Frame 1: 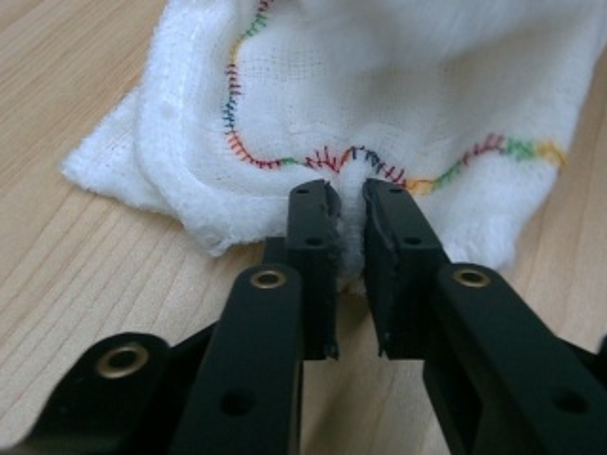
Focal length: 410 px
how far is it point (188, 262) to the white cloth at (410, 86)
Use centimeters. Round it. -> 7 centimeters
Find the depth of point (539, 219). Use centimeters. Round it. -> 11 centimeters
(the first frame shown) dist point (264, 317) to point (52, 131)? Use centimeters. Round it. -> 11 centimeters
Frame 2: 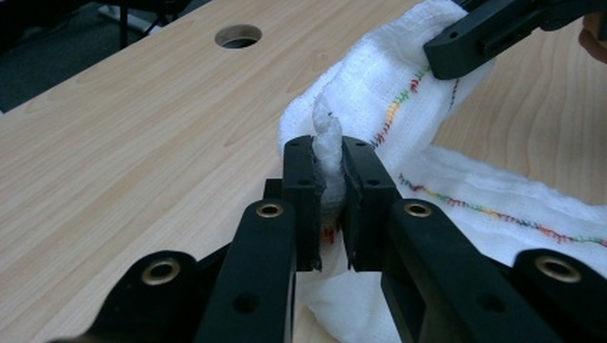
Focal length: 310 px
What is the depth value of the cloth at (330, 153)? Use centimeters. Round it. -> 10 centimeters
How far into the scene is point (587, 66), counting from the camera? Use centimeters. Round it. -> 28 centimeters
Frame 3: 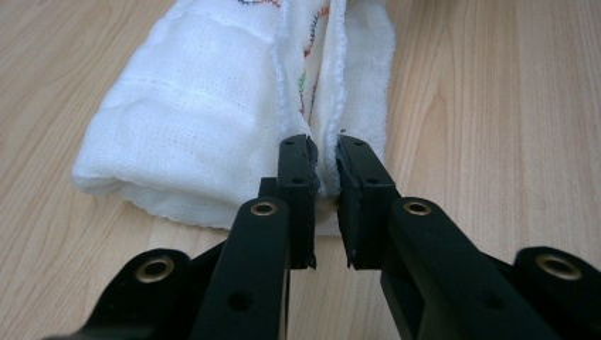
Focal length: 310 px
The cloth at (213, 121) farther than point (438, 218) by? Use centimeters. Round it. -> 6 centimeters
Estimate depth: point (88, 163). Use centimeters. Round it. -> 13 centimeters
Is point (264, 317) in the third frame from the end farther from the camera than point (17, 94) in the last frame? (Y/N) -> N
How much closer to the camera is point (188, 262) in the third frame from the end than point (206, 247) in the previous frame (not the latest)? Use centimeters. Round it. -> 7 centimeters
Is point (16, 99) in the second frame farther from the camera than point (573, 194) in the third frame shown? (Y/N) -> Y
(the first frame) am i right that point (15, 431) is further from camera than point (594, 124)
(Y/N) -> N
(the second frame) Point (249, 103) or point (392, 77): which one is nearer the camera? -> Point (392, 77)
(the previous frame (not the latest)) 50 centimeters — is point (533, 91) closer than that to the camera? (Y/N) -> Y
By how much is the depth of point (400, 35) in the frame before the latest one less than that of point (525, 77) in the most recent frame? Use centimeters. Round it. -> 4 centimeters
